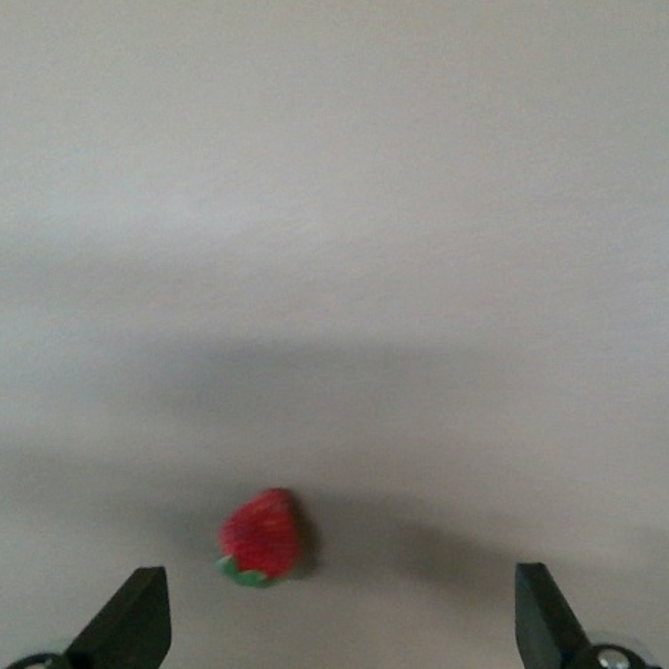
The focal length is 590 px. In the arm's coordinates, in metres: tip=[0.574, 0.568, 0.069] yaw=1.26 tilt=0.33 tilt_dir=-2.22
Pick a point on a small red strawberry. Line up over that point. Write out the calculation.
Small red strawberry: at (258, 538)
Where the gripper would land: (408, 508)
Error right in the image ≈ -0.058 m
Error up in the image ≈ -0.012 m
Image right, in the arm's axes = (cos(yaw), sin(yaw)) = (cos(1.26), sin(1.26)) = (0.306, 0.952)
Image up, in the arm's axes = (-sin(yaw), cos(yaw)) = (-0.952, 0.306)
Move = error right * image right + error up * image up = -0.058 * (0.306, 0.952) + (-0.012) * (-0.952, 0.306) = (-0.006, -0.059) m
Goal = tip + move = (0.574, 0.568) + (-0.006, -0.059) = (0.568, 0.509) m
Length of the move = sqrt((-0.006)^2 + (-0.059)^2) = 0.059 m
Lined up before moving (within 0.02 m)? 0.059 >= 0.02, so no
